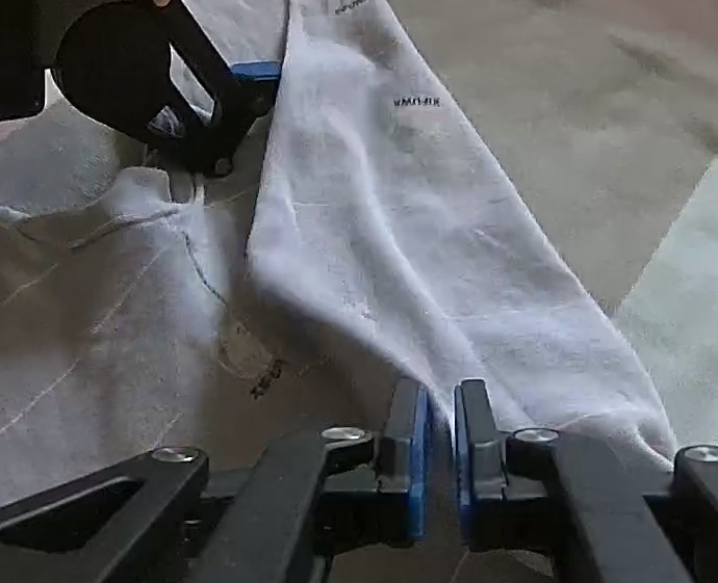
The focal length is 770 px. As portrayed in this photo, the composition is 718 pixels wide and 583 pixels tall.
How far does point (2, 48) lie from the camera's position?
0.20 metres

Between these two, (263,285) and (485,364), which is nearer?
(485,364)

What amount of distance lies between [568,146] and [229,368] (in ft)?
0.54

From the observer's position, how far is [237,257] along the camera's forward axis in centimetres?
25.5

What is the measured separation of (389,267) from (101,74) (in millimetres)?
112

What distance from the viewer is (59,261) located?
0.25m

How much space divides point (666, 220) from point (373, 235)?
11.4 cm

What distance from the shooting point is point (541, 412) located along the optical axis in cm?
19.1

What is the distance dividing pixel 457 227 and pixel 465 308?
3.4 cm

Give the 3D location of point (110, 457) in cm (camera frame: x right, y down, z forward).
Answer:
(-7.3, 4.9, 21.6)

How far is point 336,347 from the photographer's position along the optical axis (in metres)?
0.22

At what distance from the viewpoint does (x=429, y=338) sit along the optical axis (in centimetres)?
21.2

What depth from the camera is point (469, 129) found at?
0.29 meters

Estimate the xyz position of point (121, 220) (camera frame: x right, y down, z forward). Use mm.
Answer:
(-79, -22, 248)

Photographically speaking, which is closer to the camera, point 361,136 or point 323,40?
point 361,136

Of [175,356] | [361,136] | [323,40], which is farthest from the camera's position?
[323,40]

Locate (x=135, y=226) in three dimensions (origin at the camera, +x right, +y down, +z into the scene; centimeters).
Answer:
(-7.4, -2.1, 24.9)

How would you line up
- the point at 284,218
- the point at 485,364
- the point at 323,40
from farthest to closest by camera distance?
the point at 323,40, the point at 284,218, the point at 485,364

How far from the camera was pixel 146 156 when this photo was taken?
0.29 m

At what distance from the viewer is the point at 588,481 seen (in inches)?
3.37

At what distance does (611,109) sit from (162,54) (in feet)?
0.63

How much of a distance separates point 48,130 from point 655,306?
25.0 cm
